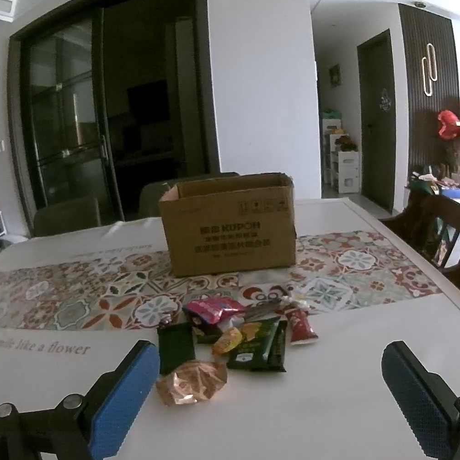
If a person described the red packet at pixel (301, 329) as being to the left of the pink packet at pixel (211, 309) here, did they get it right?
no
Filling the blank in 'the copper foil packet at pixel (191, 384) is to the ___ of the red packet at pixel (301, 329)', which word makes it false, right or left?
right
